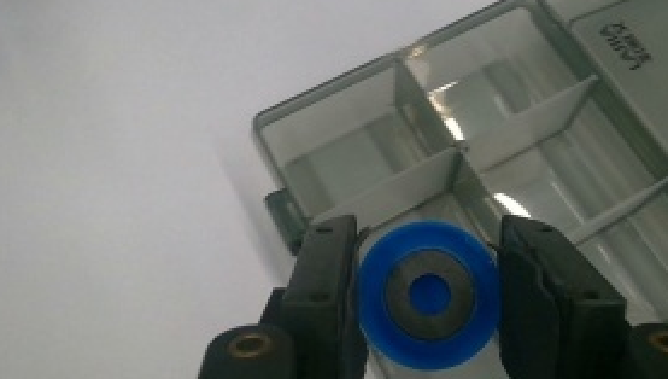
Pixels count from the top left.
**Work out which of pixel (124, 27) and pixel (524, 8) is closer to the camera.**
Pixel (524, 8) sits closer.

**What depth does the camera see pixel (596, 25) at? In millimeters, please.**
That's 237 mm.

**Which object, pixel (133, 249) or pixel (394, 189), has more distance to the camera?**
I think pixel (133, 249).

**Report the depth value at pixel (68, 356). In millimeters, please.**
Somewhere near 219 mm.

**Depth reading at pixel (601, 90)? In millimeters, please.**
Somewhere near 207 mm.

